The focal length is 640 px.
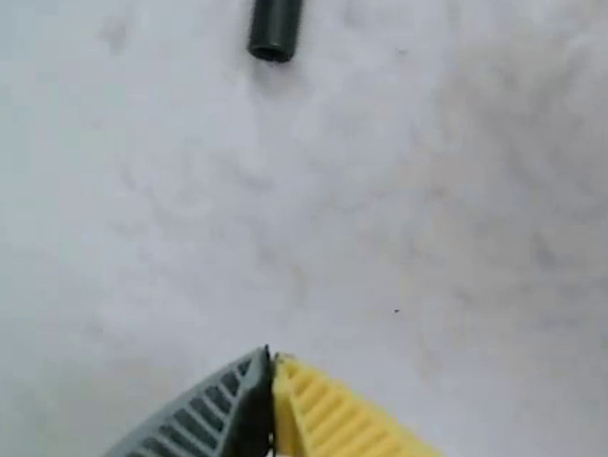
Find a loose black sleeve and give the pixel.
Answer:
(276, 6)

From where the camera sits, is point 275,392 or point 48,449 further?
point 48,449

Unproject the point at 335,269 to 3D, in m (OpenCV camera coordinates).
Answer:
(0.011, 0.014, 0.224)

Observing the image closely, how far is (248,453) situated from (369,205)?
0.130 m

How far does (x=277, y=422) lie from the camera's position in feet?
0.374

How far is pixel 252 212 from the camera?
9.25 inches

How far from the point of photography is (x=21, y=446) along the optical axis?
0.249m

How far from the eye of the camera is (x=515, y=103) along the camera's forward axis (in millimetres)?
214

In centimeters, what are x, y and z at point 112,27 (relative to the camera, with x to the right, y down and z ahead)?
(-7.7, -8.1, 26.1)

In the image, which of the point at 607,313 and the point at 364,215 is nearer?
the point at 607,313

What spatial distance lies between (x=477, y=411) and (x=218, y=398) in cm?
12.2

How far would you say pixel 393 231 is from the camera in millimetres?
220

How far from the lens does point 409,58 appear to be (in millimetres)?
226

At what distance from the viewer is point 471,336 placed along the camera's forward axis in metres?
0.209

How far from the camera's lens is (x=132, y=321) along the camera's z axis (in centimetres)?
24.3

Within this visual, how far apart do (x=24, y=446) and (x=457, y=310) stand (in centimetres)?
17.4

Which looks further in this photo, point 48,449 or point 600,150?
point 48,449

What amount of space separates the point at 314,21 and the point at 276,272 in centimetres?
9.3
